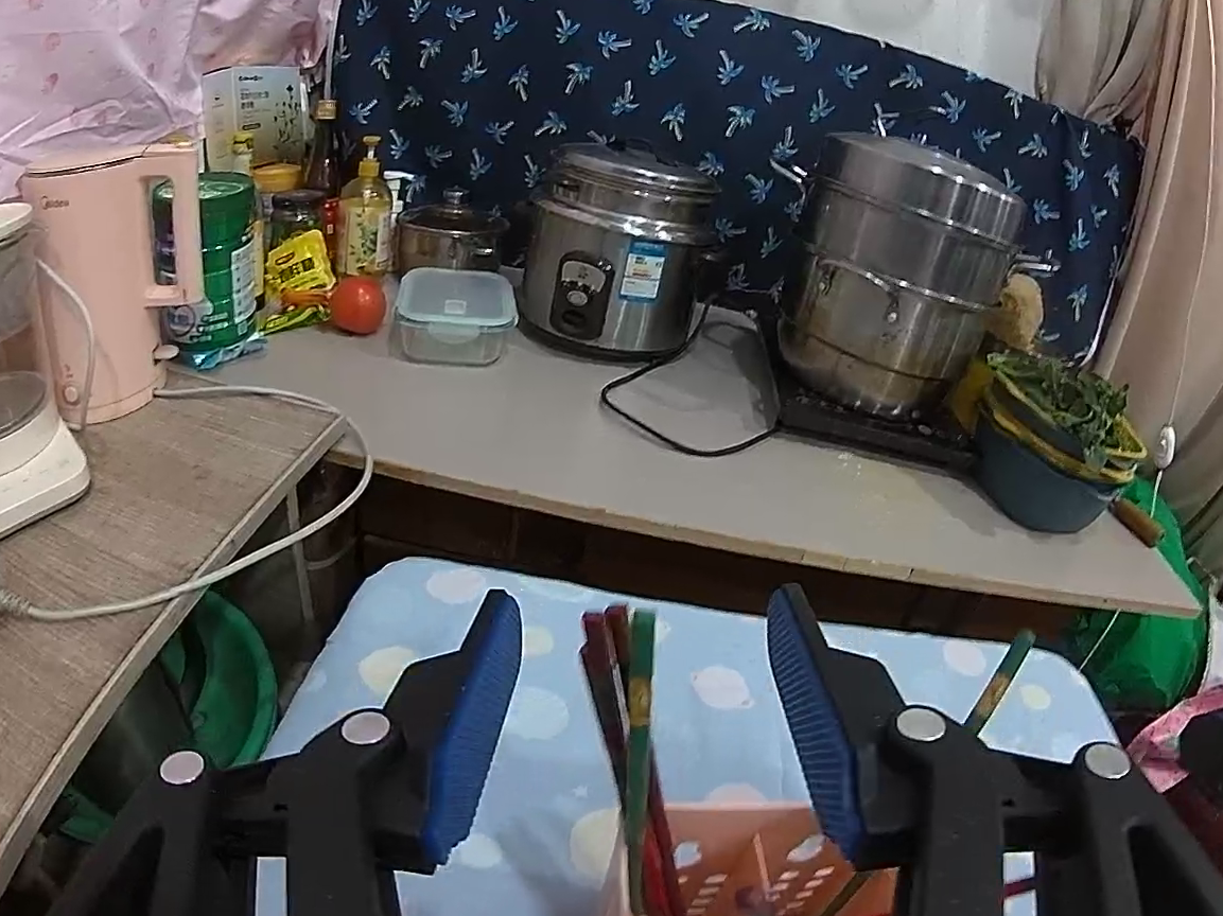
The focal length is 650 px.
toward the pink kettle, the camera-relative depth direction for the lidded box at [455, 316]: closer
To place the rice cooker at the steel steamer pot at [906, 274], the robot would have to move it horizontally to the right in the image.
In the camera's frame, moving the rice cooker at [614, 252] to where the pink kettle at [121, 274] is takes 43.2 cm to the left, 7.6 cm down and 33.9 cm back.
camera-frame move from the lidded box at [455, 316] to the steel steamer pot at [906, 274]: 51.5 cm to the right, 4.4 cm up and 5.0 cm back
